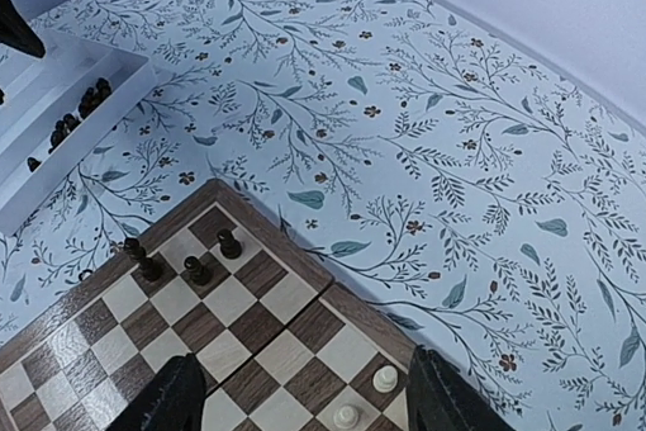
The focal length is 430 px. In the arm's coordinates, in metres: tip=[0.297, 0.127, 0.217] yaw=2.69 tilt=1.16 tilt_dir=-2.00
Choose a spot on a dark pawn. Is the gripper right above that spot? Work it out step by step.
Dark pawn: pixel (198, 273)
Where the gripper would land: (323, 430)
Gap right in the image ≈ -0.085 m
Gap up in the image ≈ 0.111 m
Image right, in the arm's axes = (cos(yaw), sin(yaw)) = (cos(2.69), sin(2.69)) = (-0.900, 0.436)
Image up, in the arm's axes = (-sin(yaw), cos(yaw)) = (-0.436, -0.900)
Move = gap right × image right + gap up × image up = -0.085 × (-0.900, 0.436) + 0.111 × (-0.436, -0.900) = (0.028, -0.137) m
Target = tip + move = (0.297, 0.127) + (0.028, -0.137) = (0.325, -0.010) m
Length of the move = √(0.028² + (-0.137)²) = 0.140 m
Lined up (within 0.02 m)? 0.140 ≥ 0.02, so no
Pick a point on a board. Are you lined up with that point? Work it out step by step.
Board: pixel (271, 330)
Where the gripper would land: (323, 430)
Gap right in the image ≈ -0.032 m
Gap up in the image ≈ 0.071 m
Image right, in the arm's axes = (cos(yaw), sin(yaw)) = (cos(2.69), sin(2.69)) = (-0.900, 0.436)
Image up, in the arm's axes = (-sin(yaw), cos(yaw)) = (-0.436, -0.900)
Move = gap right × image right + gap up × image up = -0.032 × (-0.900, 0.436) + 0.071 × (-0.436, -0.900) = (-0.002, -0.078) m
Target = tip + move = (0.297, 0.127) + (-0.002, -0.078) = (0.295, 0.049) m
Length of the move = √((-0.002)² + (-0.078)²) = 0.078 m
Lined up (within 0.02 m)? 0.078 ≥ 0.02, so no
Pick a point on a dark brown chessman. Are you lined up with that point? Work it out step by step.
Dark brown chessman: pixel (150, 270)
Where the gripper would land: (323, 430)
Gap right in the image ≈ -0.126 m
Gap up in the image ≈ 0.115 m
Image right, in the arm's axes = (cos(yaw), sin(yaw)) = (cos(2.69), sin(2.69)) = (-0.900, 0.436)
Image up, in the arm's axes = (-sin(yaw), cos(yaw)) = (-0.436, -0.900)
Move = gap right × image right + gap up × image up = -0.126 × (-0.900, 0.436) + 0.115 × (-0.436, -0.900) = (0.063, -0.158) m
Target = tip + move = (0.297, 0.127) + (0.063, -0.158) = (0.360, -0.031) m
Length of the move = √(0.063² + (-0.158)²) = 0.170 m
Lined up (within 0.02 m)? 0.170 ≥ 0.02, so no
